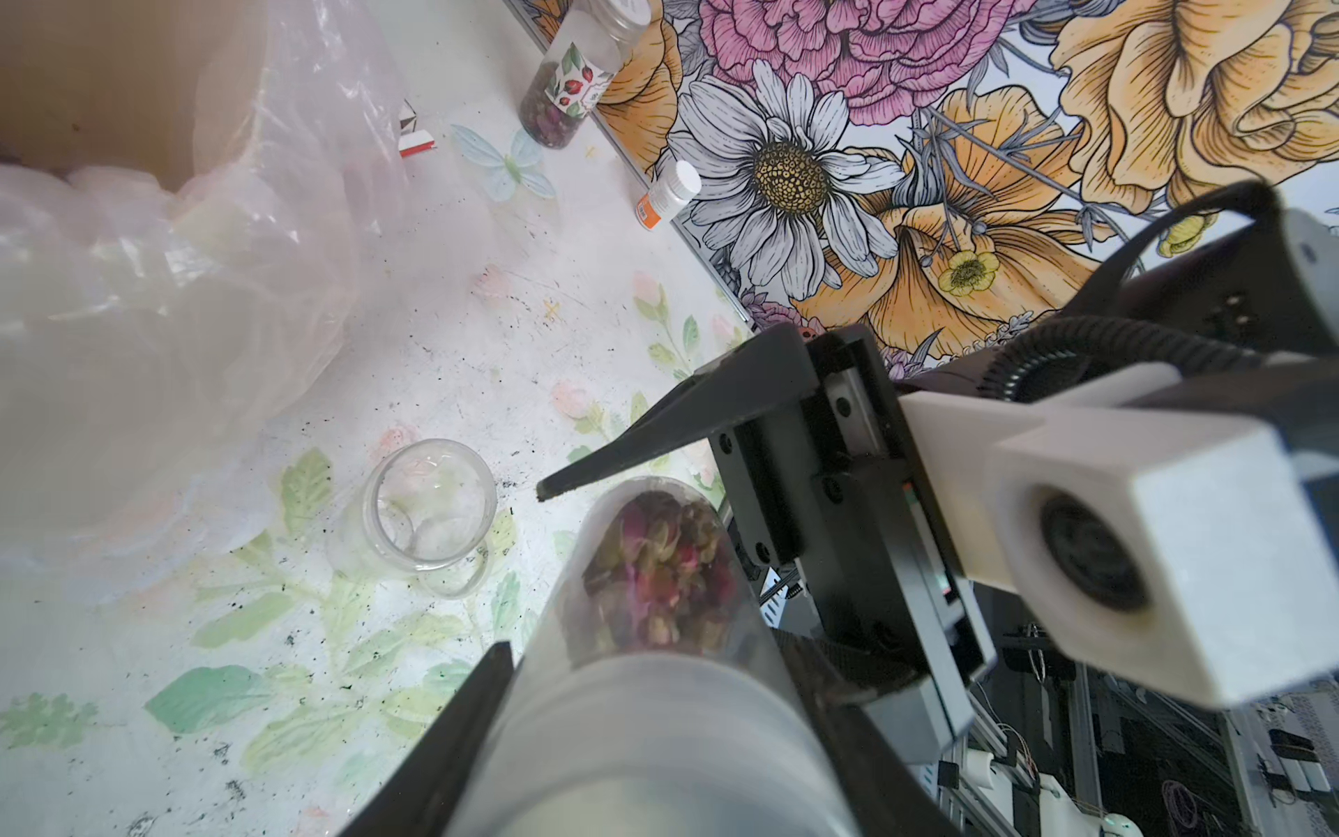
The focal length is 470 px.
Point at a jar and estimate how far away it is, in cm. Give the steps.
Position in the image: (602, 27)
Edge pixels: (550, 47), (611, 81)
Apparent size = √((611 − 550)² + (81 − 47)²) = 70 px
Actual size ≈ 6.6 cm
Distance from the camera = focal length × actual size ÷ apparent size = 470 × 6.6 ÷ 70 = 44.3 cm
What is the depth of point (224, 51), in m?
0.128
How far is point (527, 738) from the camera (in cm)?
6.2
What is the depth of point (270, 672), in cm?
28.4
